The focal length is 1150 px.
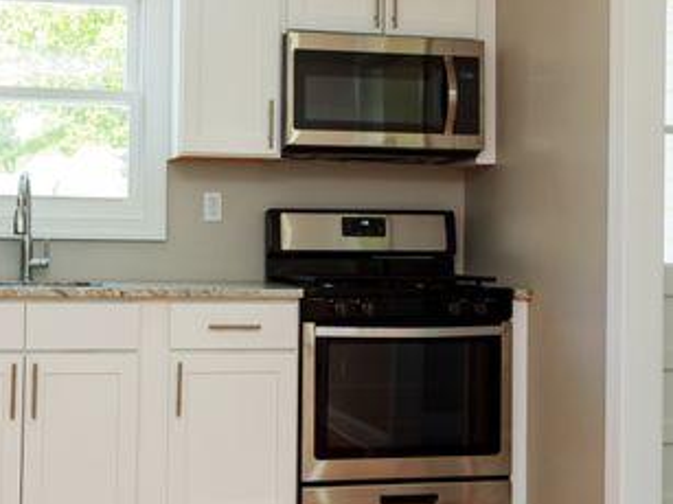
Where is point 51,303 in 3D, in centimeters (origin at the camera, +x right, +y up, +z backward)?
(-87, -16, -348)

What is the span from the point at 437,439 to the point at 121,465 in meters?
1.02

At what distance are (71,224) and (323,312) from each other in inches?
39.7

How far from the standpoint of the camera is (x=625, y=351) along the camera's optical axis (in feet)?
10.9

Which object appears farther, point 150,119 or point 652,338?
point 150,119

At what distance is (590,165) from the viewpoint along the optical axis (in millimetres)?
3504

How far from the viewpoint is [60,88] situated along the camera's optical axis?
4.05 m

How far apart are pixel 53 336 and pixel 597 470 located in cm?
167

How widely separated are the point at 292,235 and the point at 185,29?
2.79 ft

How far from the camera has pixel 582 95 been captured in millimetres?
3565

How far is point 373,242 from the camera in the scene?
14.0ft

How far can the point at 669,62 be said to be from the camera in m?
3.87

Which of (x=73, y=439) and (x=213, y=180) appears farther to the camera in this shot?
(x=213, y=180)

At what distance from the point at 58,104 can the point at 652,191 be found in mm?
2057

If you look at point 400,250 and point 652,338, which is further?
point 400,250

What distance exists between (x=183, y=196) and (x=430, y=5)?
3.69ft

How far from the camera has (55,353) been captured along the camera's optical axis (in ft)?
11.4

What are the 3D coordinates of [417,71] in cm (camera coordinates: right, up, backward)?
(28, 63, -398)

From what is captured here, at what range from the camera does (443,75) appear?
157 inches

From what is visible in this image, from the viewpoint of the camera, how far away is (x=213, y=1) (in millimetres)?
3878

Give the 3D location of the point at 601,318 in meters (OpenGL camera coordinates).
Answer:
(0.77, -0.19, -3.43)
